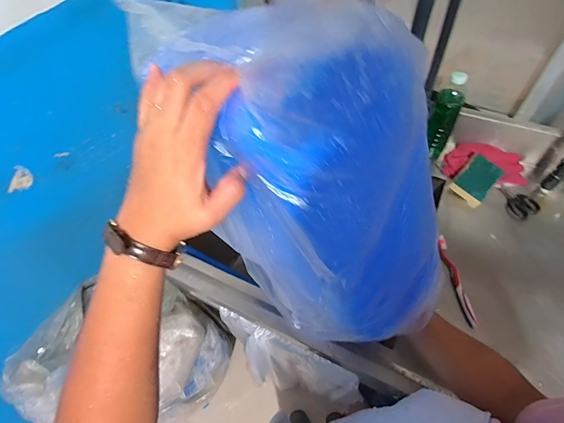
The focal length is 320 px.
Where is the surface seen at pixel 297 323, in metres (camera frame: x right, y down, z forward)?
(0.022, 0.156, 0.444)

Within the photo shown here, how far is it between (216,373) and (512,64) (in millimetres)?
1240

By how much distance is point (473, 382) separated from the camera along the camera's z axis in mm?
415

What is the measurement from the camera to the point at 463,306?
60.8 centimetres

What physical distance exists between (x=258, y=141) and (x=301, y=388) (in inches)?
51.97

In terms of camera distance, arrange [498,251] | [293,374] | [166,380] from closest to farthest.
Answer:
1. [498,251]
2. [166,380]
3. [293,374]

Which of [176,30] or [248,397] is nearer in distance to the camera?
[176,30]

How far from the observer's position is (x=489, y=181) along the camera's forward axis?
718 millimetres

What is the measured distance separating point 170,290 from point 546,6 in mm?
1141

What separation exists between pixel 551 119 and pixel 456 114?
234mm

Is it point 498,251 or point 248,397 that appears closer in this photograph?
point 498,251

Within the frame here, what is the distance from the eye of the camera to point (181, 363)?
34.67 inches

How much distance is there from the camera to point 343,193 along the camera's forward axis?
27.9 centimetres

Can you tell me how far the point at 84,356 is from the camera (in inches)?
10.43

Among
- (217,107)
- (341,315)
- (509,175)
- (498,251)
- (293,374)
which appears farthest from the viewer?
(293,374)

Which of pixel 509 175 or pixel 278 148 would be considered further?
pixel 509 175

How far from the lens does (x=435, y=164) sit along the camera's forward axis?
796mm

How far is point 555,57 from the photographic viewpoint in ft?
2.143

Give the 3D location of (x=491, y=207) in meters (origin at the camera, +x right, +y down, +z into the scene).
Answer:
(0.484, -0.009, 0.726)

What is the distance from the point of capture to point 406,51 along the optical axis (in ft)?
0.797

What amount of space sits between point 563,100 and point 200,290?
2.928ft

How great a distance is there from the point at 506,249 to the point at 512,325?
158mm

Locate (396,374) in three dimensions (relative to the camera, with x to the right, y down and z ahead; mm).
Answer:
(201, 288, 560)
